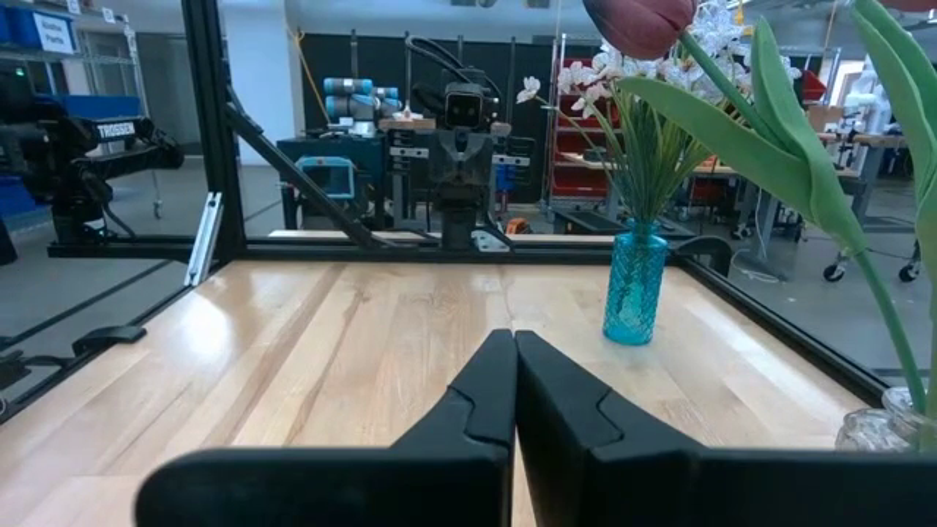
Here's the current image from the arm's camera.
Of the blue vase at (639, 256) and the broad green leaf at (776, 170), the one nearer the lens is the broad green leaf.
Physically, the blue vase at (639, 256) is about one hundred thirty-one millimetres in length.
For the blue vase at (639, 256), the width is fifty-four millimetres.
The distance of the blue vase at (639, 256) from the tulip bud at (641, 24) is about three hundred nineteen millimetres.
